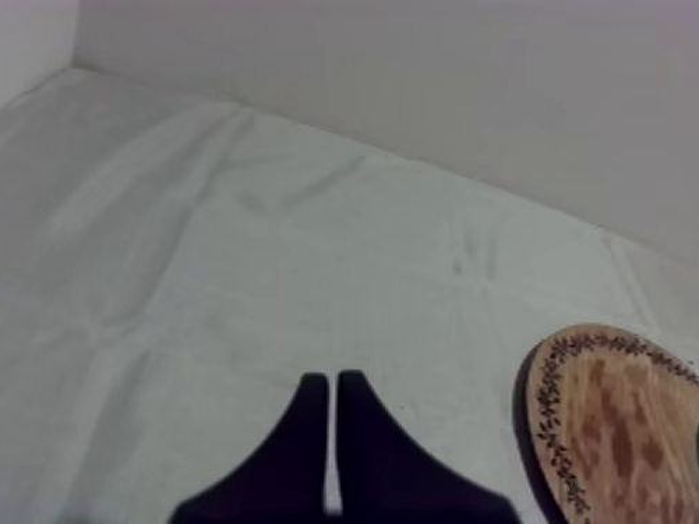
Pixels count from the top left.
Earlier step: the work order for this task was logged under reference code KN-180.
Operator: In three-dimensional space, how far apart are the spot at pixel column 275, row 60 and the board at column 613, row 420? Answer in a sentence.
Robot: I get 53.9 cm.
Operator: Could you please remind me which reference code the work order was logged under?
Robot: KN-180
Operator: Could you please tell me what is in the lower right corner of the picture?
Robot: It is a round, wood-coloured, board-like item with a dark leafy pattern around its border.
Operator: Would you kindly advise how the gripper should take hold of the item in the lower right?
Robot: Grip it gently by its edge.
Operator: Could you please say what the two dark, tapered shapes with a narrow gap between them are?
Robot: The gripper's fingers
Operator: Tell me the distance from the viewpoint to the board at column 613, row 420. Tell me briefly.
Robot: Roughly 38.3 cm.
